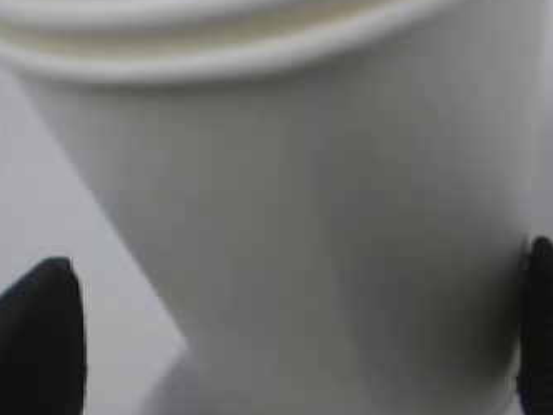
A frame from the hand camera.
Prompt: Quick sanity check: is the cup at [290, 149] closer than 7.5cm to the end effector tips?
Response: Yep

